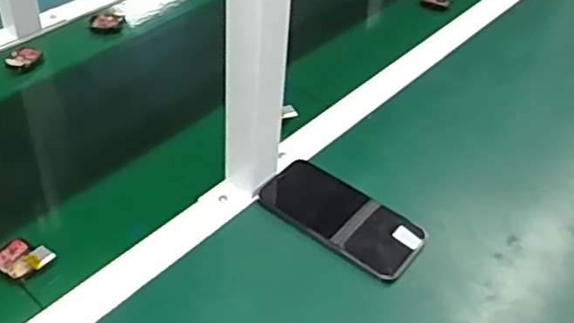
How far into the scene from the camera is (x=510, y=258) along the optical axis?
0.613 m

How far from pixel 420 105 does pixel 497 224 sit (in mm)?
189

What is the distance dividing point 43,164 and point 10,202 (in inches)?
10.44

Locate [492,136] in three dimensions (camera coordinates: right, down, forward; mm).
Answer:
(238, -30, 766)

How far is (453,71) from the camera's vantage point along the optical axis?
853mm

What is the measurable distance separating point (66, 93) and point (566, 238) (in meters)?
0.693

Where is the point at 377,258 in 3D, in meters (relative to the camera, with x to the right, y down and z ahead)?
(0.081, 0.087, 0.597)

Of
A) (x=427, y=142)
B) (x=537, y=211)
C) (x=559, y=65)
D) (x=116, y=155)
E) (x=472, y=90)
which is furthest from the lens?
(x=116, y=155)

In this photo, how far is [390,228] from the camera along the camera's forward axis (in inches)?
24.38

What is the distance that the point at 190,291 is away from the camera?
0.560 meters

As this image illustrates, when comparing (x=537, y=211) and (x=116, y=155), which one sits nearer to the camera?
(x=537, y=211)

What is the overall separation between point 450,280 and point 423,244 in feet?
0.128

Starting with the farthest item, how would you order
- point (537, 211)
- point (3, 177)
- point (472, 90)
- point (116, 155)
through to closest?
point (3, 177)
point (116, 155)
point (472, 90)
point (537, 211)

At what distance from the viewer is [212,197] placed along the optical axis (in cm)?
64.9

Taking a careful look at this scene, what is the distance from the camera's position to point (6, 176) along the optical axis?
119.7 cm

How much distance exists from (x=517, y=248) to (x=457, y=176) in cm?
10.0

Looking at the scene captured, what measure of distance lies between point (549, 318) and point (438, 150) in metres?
0.219

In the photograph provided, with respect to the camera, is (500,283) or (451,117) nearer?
(500,283)

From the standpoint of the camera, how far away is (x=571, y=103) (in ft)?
2.720

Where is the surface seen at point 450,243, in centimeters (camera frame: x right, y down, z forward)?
(15.1, 7.5, 62.1)

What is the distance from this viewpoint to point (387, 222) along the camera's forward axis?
62.3cm

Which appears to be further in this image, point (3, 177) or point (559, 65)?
point (3, 177)

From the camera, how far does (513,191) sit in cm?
68.1
